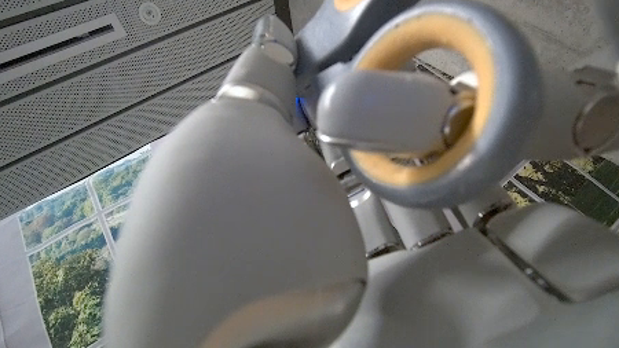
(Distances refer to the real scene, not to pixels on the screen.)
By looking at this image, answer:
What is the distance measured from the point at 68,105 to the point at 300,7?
1007 millimetres

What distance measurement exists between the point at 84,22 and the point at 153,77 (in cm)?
26.6

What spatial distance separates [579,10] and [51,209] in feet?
3.560

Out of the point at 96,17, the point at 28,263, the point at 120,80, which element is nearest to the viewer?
the point at 28,263

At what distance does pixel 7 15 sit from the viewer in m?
1.042

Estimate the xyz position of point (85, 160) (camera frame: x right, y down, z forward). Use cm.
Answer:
(-91.8, -5.3, 139.4)

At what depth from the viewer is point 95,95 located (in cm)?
128.0

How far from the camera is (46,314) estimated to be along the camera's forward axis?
52.6 centimetres

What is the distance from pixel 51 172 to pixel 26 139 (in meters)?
0.155

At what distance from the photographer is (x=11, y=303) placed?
0.536 meters

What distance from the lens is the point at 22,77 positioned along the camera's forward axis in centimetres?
113.9

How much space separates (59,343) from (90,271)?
0.320ft

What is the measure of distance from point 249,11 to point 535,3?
1162mm

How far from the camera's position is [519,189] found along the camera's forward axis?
2.021 ft

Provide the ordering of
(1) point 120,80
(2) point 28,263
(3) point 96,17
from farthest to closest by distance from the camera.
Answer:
1. (1) point 120,80
2. (3) point 96,17
3. (2) point 28,263

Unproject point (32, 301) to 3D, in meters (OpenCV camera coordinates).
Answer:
(-0.430, 0.185, 0.536)

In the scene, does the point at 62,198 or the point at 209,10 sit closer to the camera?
the point at 62,198

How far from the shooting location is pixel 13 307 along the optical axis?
533mm

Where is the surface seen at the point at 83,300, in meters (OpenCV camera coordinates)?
(-0.355, 0.185, 0.533)

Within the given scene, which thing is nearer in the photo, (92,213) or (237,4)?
(92,213)

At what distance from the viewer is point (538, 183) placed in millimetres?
616

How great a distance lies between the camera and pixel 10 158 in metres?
1.246
